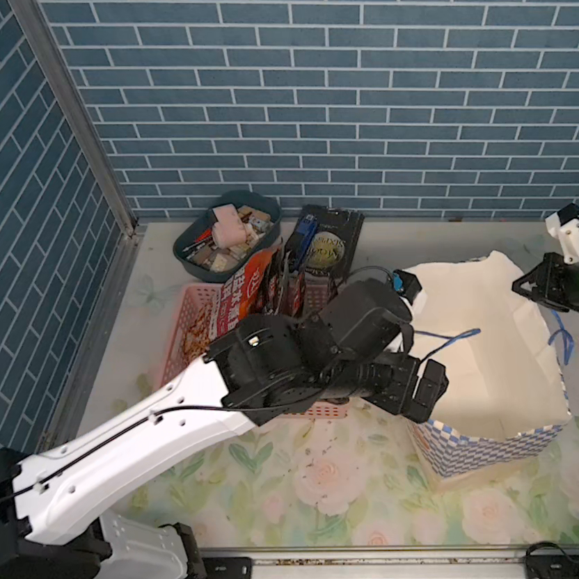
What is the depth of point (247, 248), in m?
1.15
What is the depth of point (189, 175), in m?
1.18
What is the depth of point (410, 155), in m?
1.13
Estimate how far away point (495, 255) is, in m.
0.79
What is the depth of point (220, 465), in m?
0.87
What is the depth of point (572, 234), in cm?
70.9
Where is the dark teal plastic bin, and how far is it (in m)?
(201, 249), 1.143 m
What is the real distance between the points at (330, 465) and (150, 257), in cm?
63.9
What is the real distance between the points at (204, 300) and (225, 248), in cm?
14.8
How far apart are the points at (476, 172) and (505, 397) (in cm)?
51.5
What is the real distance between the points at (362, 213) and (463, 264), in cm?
50.7
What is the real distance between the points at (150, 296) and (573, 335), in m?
0.84
